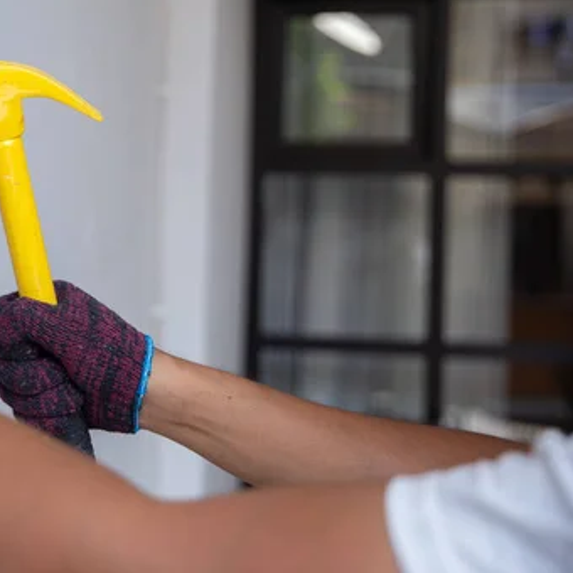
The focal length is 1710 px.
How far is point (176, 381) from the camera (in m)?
1.33
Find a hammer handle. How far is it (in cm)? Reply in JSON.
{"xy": [27, 260], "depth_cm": 125.9}
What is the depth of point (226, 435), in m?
1.33
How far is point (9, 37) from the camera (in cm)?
159.6
